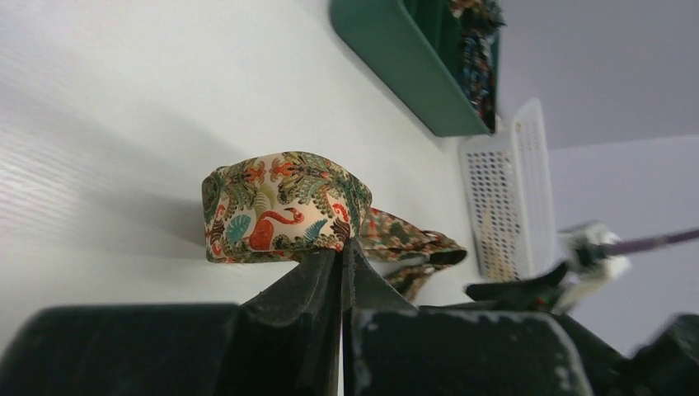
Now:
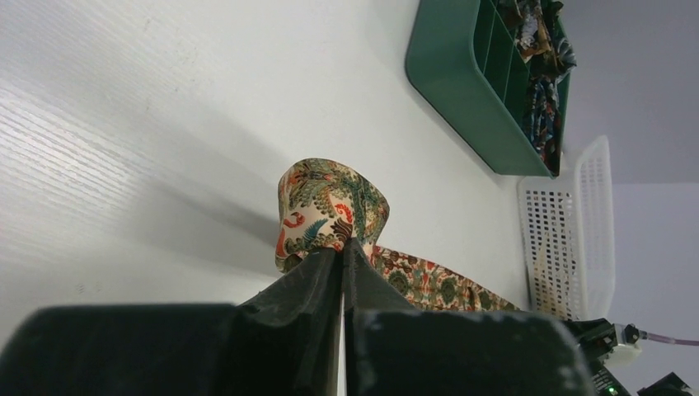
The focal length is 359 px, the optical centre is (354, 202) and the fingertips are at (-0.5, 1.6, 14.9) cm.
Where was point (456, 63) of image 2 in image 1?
[384, 9]
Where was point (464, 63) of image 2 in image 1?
[393, 10]
